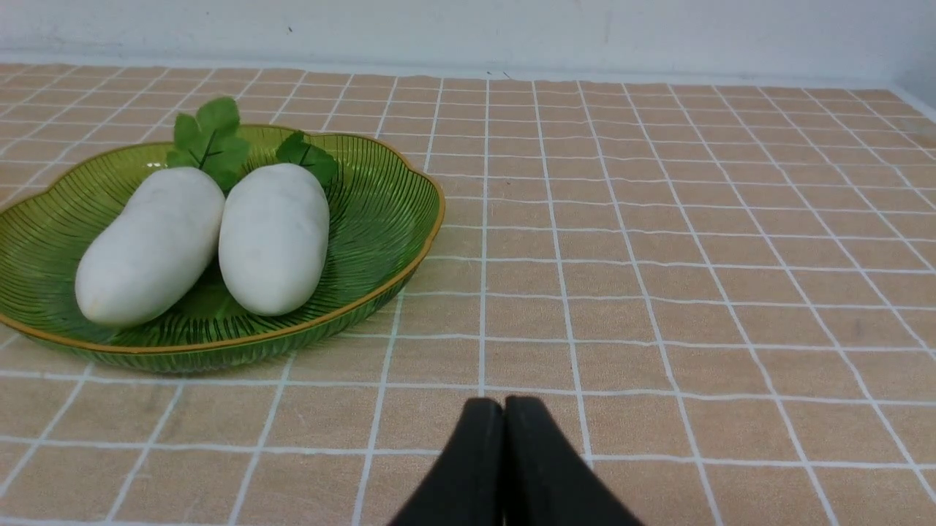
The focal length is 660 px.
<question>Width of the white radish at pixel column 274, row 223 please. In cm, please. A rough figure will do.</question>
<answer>roughly 6 centimeters</answer>
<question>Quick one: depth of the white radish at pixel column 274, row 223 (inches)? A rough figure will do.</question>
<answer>Approximately 14 inches.</answer>
